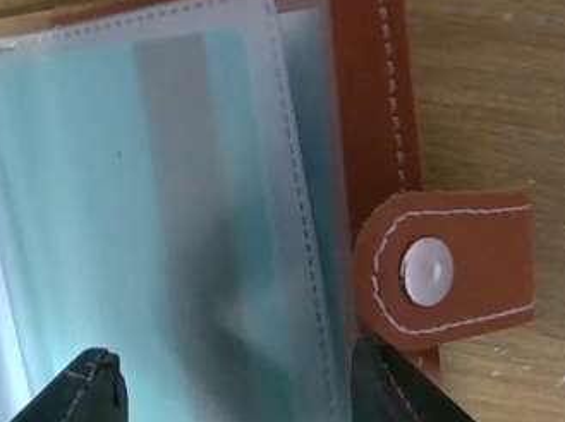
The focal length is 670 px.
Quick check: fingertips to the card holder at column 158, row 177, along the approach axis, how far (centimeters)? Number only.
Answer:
2.3
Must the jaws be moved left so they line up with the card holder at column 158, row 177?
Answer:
Yes.
